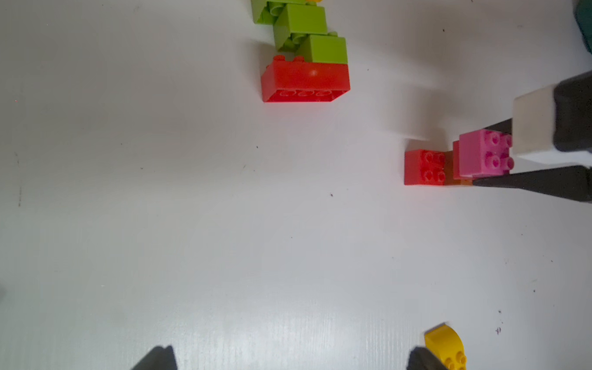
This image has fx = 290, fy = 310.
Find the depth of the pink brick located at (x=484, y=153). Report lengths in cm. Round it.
roughly 25 cm
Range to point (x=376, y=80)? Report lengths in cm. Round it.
roughly 29 cm
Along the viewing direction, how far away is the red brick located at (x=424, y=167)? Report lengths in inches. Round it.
roughly 11 in
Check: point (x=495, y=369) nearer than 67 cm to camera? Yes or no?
yes
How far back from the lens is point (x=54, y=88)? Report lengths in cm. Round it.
roughly 18 cm
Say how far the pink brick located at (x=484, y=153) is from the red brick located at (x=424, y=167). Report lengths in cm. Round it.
roughly 5 cm
